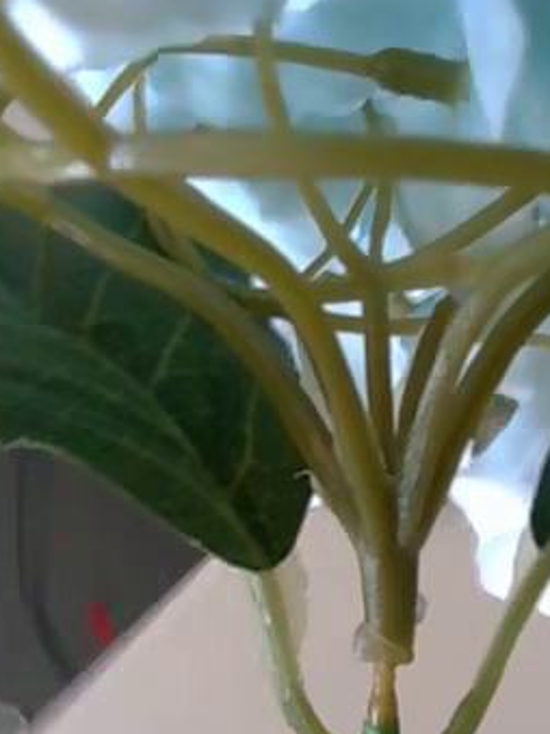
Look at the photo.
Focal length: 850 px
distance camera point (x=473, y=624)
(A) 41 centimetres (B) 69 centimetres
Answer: (A) 41 centimetres
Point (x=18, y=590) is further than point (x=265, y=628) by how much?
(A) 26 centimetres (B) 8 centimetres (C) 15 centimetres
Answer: (B) 8 centimetres
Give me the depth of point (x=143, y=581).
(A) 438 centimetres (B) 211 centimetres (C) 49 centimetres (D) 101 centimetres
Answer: (C) 49 centimetres
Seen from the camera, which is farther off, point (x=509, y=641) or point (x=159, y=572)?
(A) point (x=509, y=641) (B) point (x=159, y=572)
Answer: (B) point (x=159, y=572)
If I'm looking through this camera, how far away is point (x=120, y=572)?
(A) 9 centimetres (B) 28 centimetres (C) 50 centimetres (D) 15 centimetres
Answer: (C) 50 centimetres
